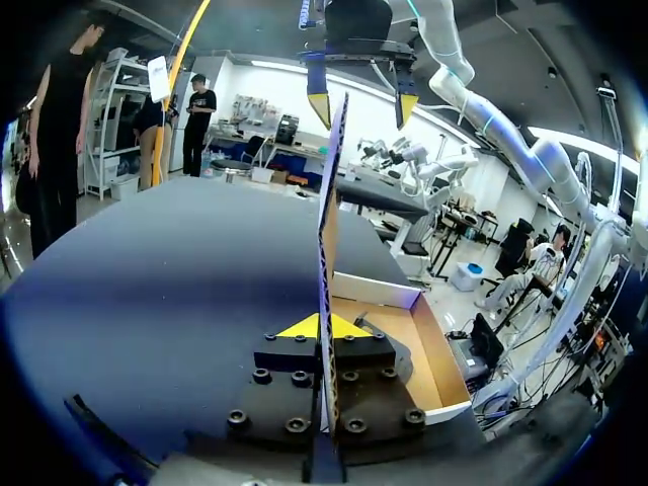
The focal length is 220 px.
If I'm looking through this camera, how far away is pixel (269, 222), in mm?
Estimated at 465 mm.
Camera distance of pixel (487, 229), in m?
5.023 m or so.
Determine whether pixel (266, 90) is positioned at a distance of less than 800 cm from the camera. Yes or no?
yes
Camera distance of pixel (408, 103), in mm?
Around 171 mm.
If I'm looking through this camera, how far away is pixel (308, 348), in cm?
7.5 cm from the camera.
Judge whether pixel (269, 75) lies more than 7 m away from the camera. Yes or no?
no
